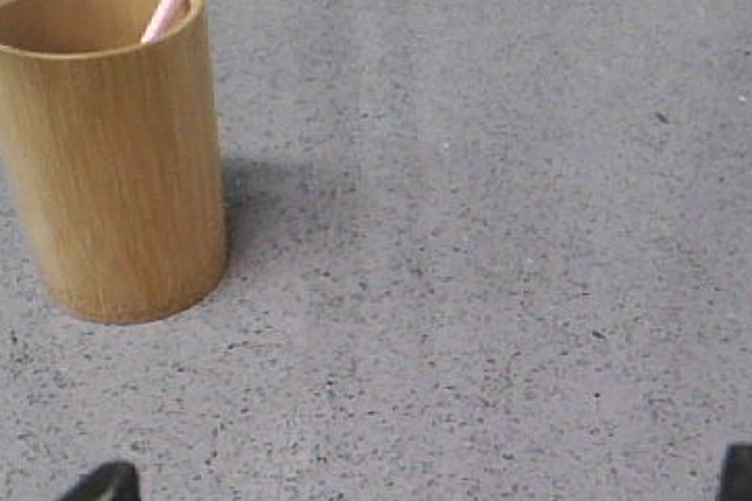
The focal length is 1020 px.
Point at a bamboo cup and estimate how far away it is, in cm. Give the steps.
Position in the image: (104, 117)
Edges: (5, 164), (210, 104)
Size in pixels = √((210 - 5)² + (164 - 104)²) = 214 px
True size ≈ 7.7 cm
Depth = focal length × true size / size in pixels = 1020 × 7.7 / 214 = 36.7 cm
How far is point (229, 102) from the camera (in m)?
0.546
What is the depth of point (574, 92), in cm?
57.2
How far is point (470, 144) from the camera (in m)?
0.530
